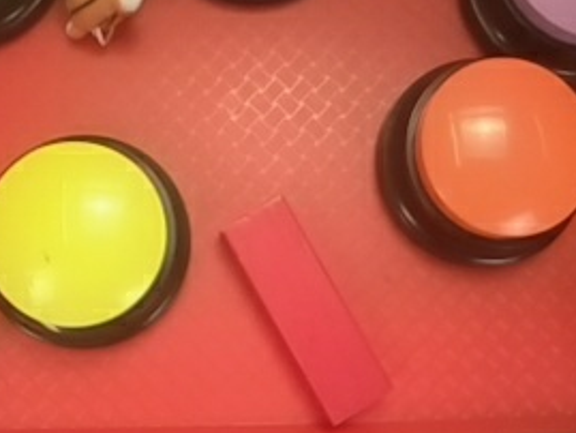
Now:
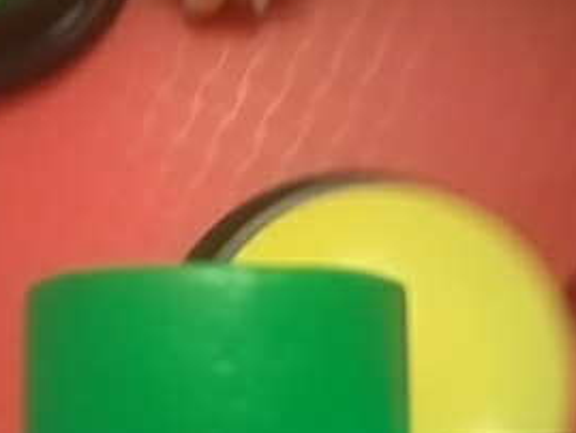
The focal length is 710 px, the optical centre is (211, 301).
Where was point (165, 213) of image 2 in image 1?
[27, 135]
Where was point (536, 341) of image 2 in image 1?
[154, 237]
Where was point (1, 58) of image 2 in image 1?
out of view
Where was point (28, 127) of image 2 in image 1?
out of view
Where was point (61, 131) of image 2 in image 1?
out of view
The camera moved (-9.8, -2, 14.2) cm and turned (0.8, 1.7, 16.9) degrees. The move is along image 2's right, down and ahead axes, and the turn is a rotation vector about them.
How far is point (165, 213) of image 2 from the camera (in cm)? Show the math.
Same point in image 1: (27, 135)
Lens distortion: small
Without the rotation = (27, 135) rotated by (-0.8, -1.7, -16.9) degrees = (-34, 208)
Parallax in x = -34 - 165 = -199 px
Pixels from centre = -34 - 211 = -245 px
Depth = (focal length × move right - pixels from centre × move ahead) / parallax = (710 × (-9.8) - (-245) × 14.2) / (-199) = (-6958 - (-3479)) / (-199) = -3479 / (-199) = 17.5 cm
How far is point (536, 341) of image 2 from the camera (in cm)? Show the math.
Same point in image 1: (154, 237)
Lens distortion: small
Without the rotation = (154, 237) rotated by (-0.8, -1.7, -16.9) degrees = (118, 269)
Parallax in x = 118 - 536 = -418 px
Pixels from centre = 118 - 211 = -93 px
Depth = (focal length × move right - pixels from centre × move ahead) / parallax = (710 × (-9.8) - (-93) × 14.2) / (-418) = (-6958 - (-1320.6)) / (-418) = -5637.4 / (-418) = 13.5 cm
